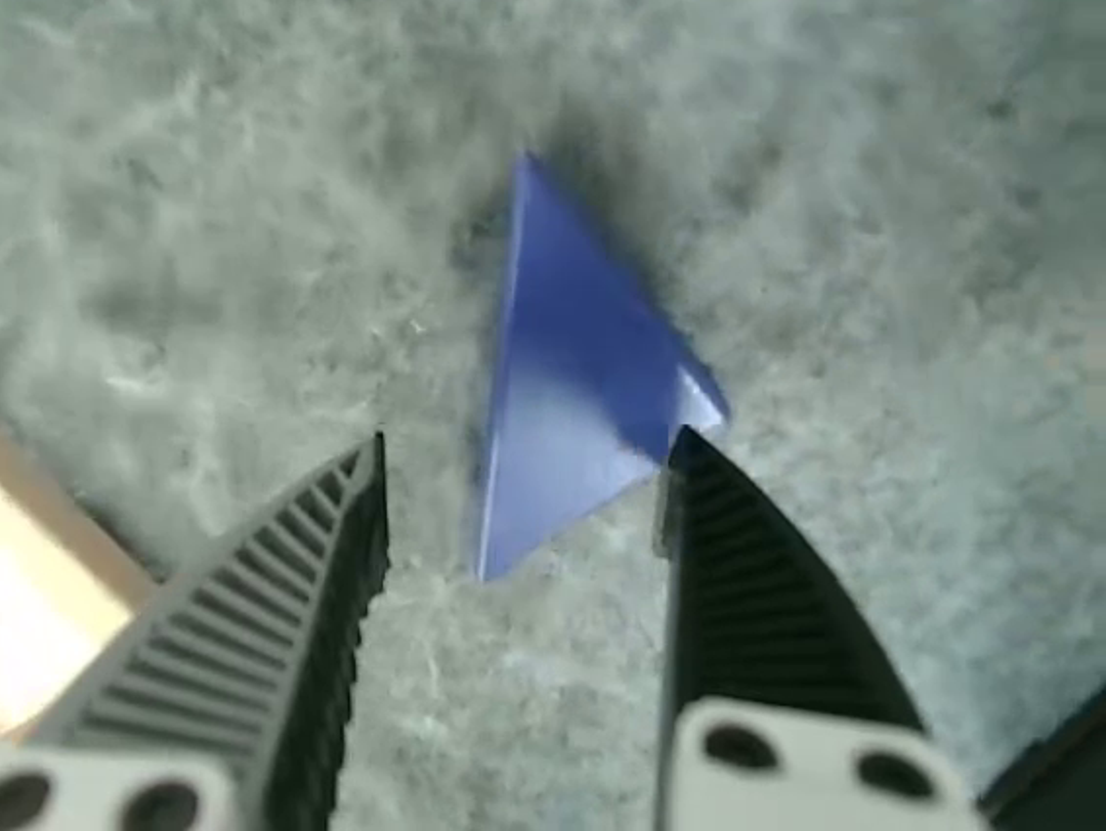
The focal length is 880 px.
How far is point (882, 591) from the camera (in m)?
0.149
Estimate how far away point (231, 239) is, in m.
0.123
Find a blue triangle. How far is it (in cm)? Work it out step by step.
Pixel: (600, 382)
Opposite edges: (497, 365), (720, 389)
Size in the image = √((720 − 497)² + (389 − 365)²) = 224 px
Physical size ≈ 3.2 cm
Depth = focal length × physical size / size in the image = 880 × 3.2 / 224 = 12.6 cm
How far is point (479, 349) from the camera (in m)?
0.130
